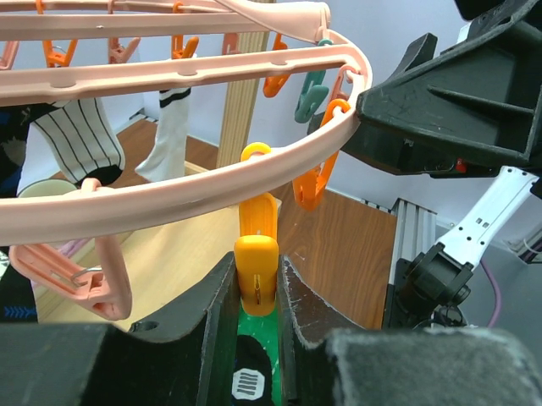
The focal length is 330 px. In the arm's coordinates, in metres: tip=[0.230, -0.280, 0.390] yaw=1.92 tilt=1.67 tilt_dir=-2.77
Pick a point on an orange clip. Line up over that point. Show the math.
Orange clip: pixel (257, 266)
Spot straight below the gripper: (258, 260)
Offset right in the picture ≈ -0.002 m
Offset up in the picture ≈ -0.021 m
Picture right, in the arm's axes = (cos(yaw), sin(yaw)) = (cos(1.92), sin(1.92)) = (-0.342, 0.940)
Picture up, in the arm's axes = (-sin(yaw), cos(yaw)) = (-0.940, -0.342)
Move = offset right · picture right + offset up · picture up = -0.002 · (-0.342, 0.940) + (-0.021) · (-0.940, -0.342) = (0.020, 0.005) m
Goal = tip + move = (0.230, -0.280) + (0.020, 0.005) = (0.250, -0.275) m
Distance to move = √(0.020² + 0.005²) = 0.021 m
Lined up before the move (within 0.02 m)? 0.021 ≥ 0.02, so no
